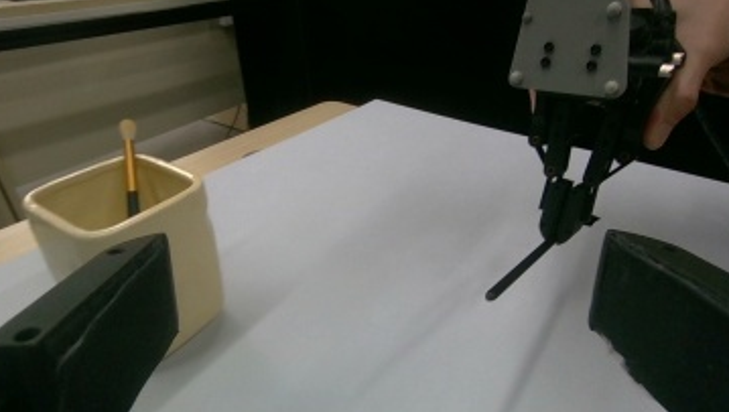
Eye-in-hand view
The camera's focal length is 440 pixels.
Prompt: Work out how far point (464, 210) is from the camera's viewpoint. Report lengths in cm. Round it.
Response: 46 cm.

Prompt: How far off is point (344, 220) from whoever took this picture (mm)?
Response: 433 mm.

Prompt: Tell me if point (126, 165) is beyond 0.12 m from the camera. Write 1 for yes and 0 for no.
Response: 1

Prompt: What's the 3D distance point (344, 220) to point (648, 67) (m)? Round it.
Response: 0.27 m.

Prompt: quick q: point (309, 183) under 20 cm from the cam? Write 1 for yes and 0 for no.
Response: 0

